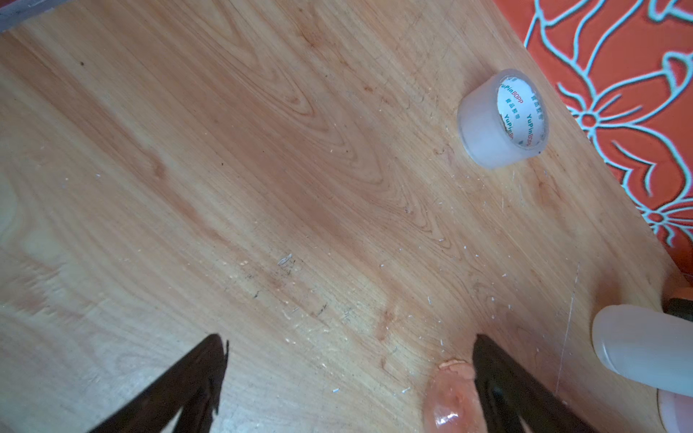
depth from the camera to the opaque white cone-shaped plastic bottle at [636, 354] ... 28 cm
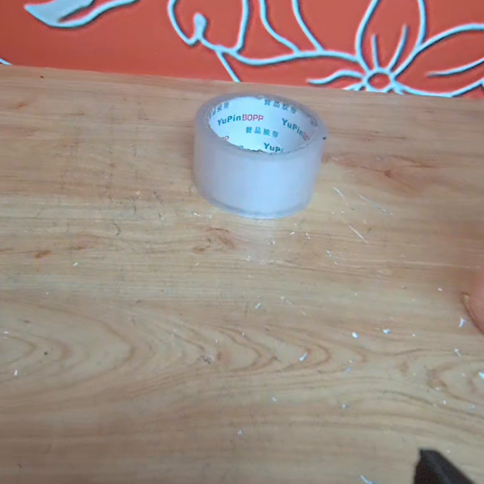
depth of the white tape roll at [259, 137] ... 34 cm
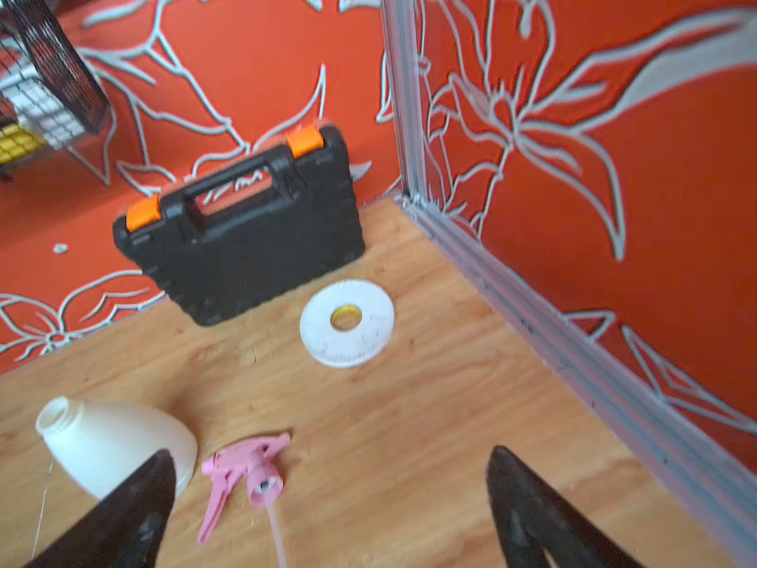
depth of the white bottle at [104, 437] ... 26 cm
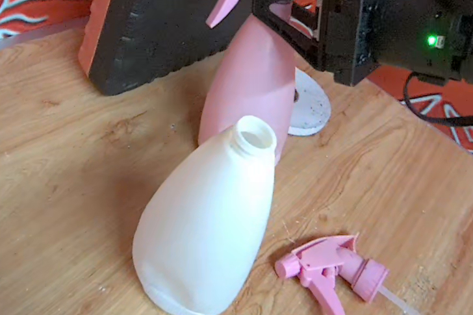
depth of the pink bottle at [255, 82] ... 38 cm
